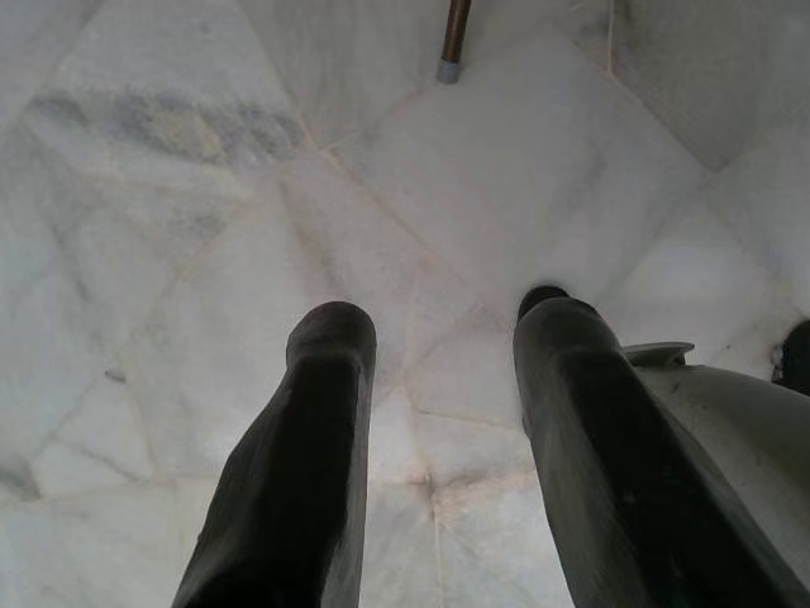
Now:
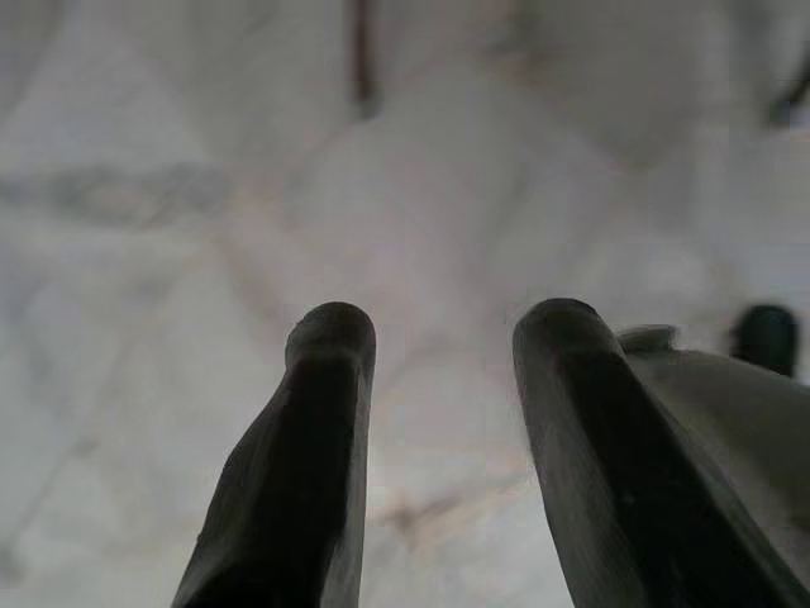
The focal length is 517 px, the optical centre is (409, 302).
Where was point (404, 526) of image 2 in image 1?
[427, 494]
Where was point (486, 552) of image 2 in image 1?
[505, 529]
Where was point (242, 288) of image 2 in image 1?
[299, 235]
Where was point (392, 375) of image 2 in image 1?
[439, 342]
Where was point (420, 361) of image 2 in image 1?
[469, 331]
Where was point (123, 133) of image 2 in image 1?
[192, 67]
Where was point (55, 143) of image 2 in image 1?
[121, 68]
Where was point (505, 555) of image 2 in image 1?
[524, 534]
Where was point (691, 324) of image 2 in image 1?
[746, 334]
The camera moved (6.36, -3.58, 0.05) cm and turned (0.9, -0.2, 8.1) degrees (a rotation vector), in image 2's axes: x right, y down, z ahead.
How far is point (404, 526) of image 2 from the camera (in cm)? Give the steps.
Match in image 1: (427, 494)
Lens distortion: small
Without the rotation = (427, 494) rotated by (-0.9, 0.2, -8.1) degrees = (457, 499)
Parallax in x = 457 − 404 = 53 px
Pixels from centre = 457 − 409 = 48 px
Depth = (focal length × move right − pixels from centre × move ahead) / parallax = (517 × 6.36 − 48 × 0.05) / 53 = (3288.12 − 2.4) / 53 = 3285.72 / 53 = 62.0 cm
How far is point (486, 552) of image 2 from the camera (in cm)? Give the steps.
Match in image 1: (505, 529)
Lens distortion: small
Without the rotation = (505, 529) rotated by (-0.9, 0.2, -8.1) degrees = (539, 523)
Parallax in x = 539 − 486 = 53 px
Pixels from centre = 539 − 409 = 130 px
Depth = (focal length × move right − pixels from centre × move ahead) / parallax = (517 × 6.36 − 130 × 0.05) / 53 = (3288.12 − 6.5) / 53 = 3281.62 / 53 = 61.9 cm
